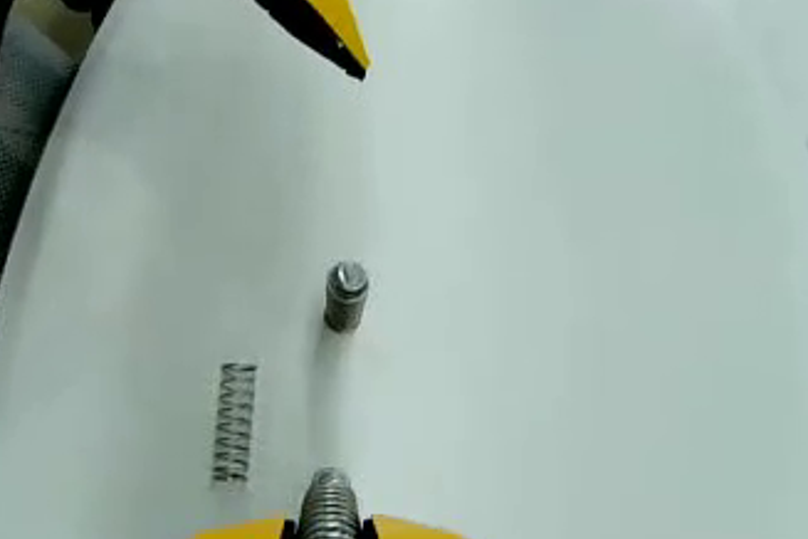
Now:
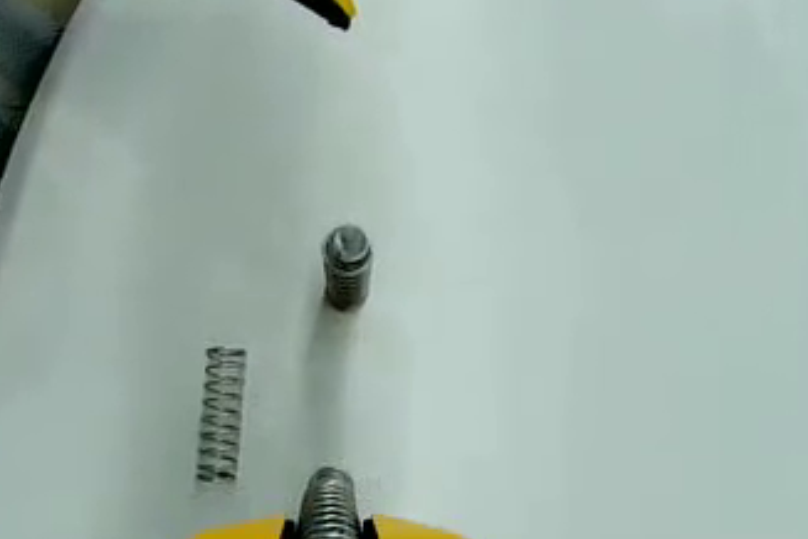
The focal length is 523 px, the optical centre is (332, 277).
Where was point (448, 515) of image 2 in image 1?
[439, 514]
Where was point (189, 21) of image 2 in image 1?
[198, 59]
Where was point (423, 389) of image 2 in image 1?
[415, 400]
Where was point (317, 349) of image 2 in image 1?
[317, 365]
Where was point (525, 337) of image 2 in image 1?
[506, 353]
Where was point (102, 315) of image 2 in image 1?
[121, 333]
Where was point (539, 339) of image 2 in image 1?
[520, 355]
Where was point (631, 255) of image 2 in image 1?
[604, 279]
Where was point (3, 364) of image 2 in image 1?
[26, 378]
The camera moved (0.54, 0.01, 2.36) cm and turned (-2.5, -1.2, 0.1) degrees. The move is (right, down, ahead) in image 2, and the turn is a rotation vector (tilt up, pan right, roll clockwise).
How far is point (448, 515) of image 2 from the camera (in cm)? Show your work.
Same point in image 1: (439, 514)
Lens distortion: too large to triangulate
Depth ≈ 18.5 cm
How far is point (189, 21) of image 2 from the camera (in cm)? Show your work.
Same point in image 1: (198, 59)
Lens distortion: too large to triangulate
Depth ≈ 25.8 cm
